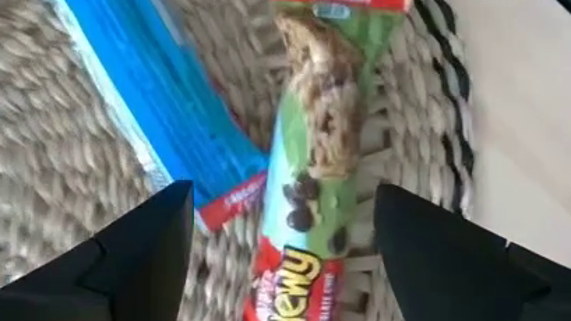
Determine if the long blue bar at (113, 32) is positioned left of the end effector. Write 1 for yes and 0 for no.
1

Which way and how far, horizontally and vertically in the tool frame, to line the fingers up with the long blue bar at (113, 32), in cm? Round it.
left 5 centimetres / up 4 centimetres

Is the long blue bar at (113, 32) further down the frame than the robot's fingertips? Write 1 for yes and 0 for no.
0

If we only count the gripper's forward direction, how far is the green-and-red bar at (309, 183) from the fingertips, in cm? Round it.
2 centimetres

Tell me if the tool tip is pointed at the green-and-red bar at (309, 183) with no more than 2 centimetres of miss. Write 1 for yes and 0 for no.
1

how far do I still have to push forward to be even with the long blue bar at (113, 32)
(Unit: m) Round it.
0.04 metres

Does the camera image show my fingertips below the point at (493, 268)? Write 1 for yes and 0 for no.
0

